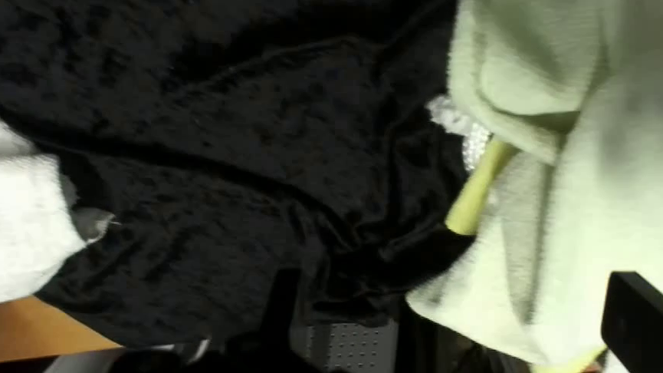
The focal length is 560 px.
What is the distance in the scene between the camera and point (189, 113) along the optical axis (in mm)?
343

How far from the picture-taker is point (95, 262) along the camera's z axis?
18.10 inches

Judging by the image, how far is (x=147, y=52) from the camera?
1.049ft

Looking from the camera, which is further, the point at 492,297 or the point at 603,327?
the point at 492,297

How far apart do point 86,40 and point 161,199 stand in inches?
4.70

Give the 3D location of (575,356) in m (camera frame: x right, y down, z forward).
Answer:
(0.118, 0.082, 0.265)

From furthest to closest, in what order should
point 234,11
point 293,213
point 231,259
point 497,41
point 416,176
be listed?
1. point 231,259
2. point 293,213
3. point 416,176
4. point 234,11
5. point 497,41

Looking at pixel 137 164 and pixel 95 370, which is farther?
pixel 95 370

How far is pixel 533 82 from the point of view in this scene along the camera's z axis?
0.721 feet

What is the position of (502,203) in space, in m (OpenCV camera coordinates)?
(0.082, 0.008, 0.268)

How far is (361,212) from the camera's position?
1.204 feet

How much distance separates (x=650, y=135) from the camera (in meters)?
0.197

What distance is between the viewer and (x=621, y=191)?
0.209 metres

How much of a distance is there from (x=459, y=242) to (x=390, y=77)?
121 millimetres

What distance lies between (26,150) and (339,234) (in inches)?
8.30

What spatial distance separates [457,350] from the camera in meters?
0.368

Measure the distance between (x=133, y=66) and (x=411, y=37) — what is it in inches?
6.28

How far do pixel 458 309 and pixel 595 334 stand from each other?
76mm

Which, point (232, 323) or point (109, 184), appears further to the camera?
point (232, 323)

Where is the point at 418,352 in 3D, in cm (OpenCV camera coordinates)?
(5.5, 10.5, 34.8)

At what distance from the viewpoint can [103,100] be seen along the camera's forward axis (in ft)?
1.143

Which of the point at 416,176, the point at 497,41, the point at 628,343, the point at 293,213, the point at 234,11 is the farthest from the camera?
the point at 293,213

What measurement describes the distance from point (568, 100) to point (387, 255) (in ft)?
0.585
